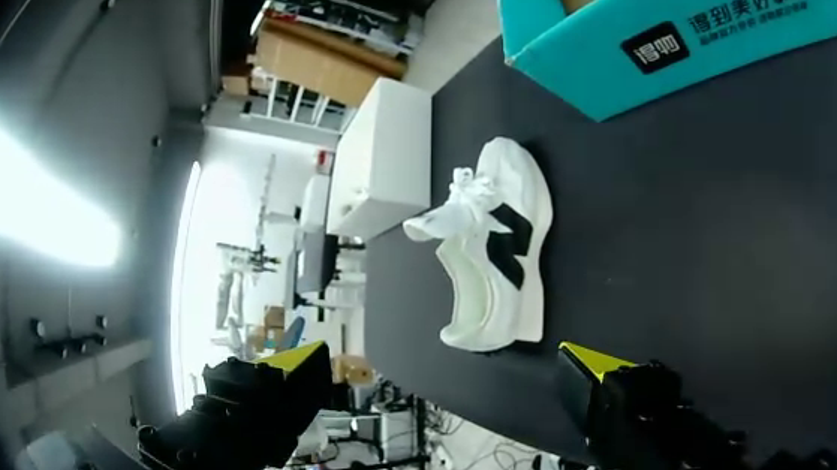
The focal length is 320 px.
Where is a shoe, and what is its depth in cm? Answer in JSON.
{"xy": [494, 219], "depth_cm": 38.1}
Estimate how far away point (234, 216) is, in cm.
396.2
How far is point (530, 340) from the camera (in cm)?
37.5
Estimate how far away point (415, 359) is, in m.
0.643
